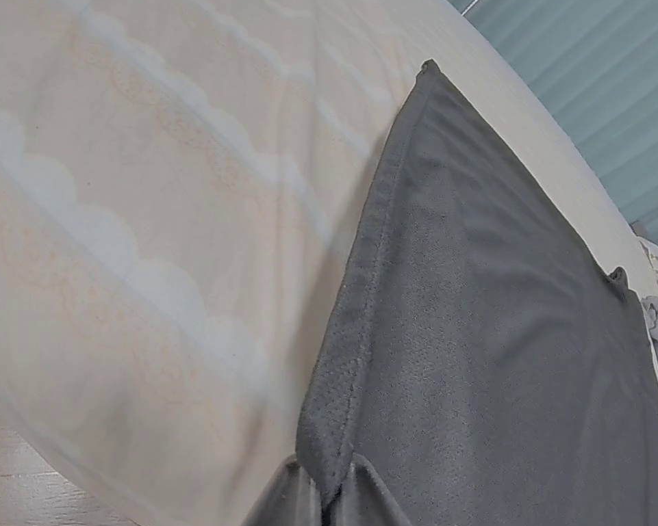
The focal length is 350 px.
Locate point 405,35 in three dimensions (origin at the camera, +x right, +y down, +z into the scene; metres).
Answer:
(0.098, -0.292, 0.407)

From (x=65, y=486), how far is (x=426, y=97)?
1.942 feet

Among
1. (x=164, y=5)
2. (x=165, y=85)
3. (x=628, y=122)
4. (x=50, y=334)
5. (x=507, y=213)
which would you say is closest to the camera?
(x=50, y=334)

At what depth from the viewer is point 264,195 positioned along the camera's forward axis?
0.145m

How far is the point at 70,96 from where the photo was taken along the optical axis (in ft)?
0.366

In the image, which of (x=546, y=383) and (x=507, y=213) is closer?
(x=546, y=383)

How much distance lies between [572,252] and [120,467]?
0.465 meters

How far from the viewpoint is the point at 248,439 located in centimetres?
10.3

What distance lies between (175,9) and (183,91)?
7.8cm

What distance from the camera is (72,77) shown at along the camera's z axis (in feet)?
0.378

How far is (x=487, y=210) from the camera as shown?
0.267 m

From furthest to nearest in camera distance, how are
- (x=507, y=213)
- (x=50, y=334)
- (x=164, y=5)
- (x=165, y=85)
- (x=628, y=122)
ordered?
(x=628, y=122) > (x=507, y=213) > (x=164, y=5) > (x=165, y=85) > (x=50, y=334)

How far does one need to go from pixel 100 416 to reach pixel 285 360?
2.47 inches

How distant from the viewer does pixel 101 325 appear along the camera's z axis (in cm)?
9.3

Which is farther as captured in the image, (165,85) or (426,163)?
(426,163)

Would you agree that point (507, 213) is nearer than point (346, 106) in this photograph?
No

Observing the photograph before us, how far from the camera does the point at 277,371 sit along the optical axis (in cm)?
11.6

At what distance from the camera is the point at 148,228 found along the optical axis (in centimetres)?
11.1

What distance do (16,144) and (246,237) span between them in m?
0.090

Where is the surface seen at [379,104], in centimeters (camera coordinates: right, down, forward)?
(3.8, -11.9, 25.2)

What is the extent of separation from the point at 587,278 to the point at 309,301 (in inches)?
16.04

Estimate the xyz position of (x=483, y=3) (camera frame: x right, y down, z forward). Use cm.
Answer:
(62.7, -106.0, 119.5)

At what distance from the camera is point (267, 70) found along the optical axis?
18.9cm
